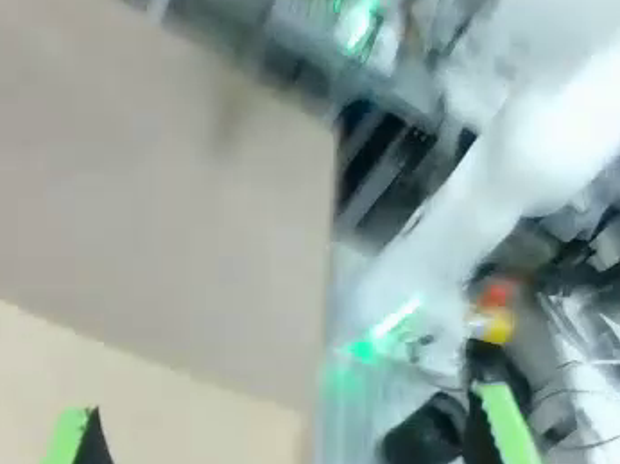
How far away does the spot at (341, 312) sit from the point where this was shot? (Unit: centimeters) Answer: It's about 90.3 cm away.
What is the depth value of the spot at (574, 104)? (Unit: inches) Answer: The depth is 27.3 in.
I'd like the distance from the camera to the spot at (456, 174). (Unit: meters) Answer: Roughly 0.833 m from the viewpoint.
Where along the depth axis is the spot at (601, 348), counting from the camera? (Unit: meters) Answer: Maybe 1.106 m.
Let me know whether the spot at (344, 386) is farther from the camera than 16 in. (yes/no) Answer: Yes
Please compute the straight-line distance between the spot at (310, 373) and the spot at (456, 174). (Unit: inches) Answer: roughly 15.0 in
